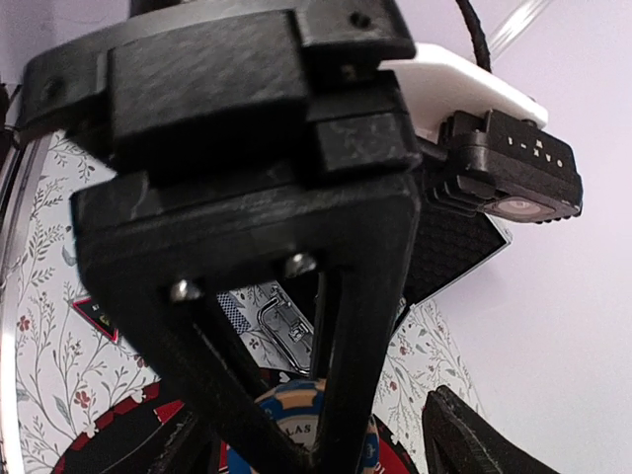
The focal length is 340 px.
**How far does the camera sit from the point at 486,292 in millimetres? A rough figure will do.**
590 millimetres, roughly.

**How far does the camera sit from the point at 408,138 in millimetres? A rough figure will do.**
53 millimetres, roughly.

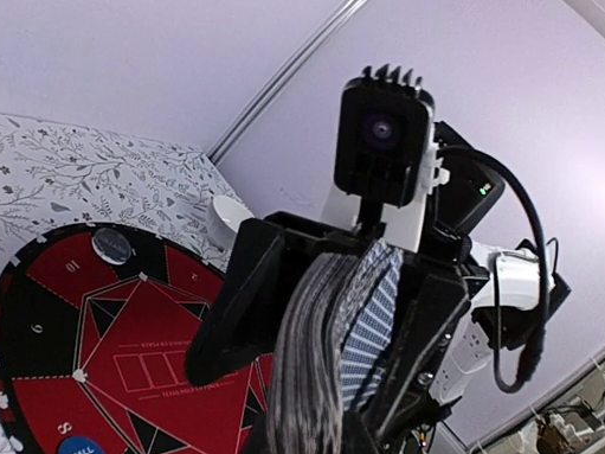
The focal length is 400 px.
**How far does the camera sit from the point at 140,328 in millimetres? A rough figure will do.**
466 millimetres, roughly.

**How far does the camera sit from the point at 494,227 in millimetres? A rough figure will do.**
828 millimetres, roughly.

